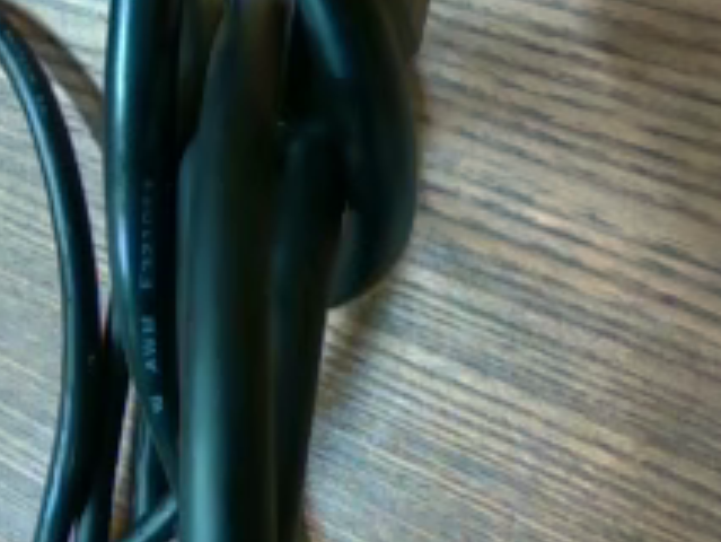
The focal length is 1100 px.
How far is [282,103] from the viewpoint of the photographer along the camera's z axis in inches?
3.28

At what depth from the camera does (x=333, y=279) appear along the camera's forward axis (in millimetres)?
87

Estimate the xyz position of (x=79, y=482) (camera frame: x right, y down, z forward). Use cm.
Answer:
(-4.6, 3.4, 17.6)

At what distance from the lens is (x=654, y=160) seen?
140 mm

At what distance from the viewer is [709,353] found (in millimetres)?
141

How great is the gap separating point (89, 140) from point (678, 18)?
91mm

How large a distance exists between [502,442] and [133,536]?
59 mm

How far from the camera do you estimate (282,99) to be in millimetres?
83

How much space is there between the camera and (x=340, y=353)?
0.162m

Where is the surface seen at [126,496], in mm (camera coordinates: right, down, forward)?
(-39, 37, 180)

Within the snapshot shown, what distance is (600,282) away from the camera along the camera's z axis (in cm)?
14.5

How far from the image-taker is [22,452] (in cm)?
19.0

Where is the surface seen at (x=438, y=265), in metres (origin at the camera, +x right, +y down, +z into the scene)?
(0.010, -0.001, 0.153)

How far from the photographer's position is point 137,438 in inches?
6.98
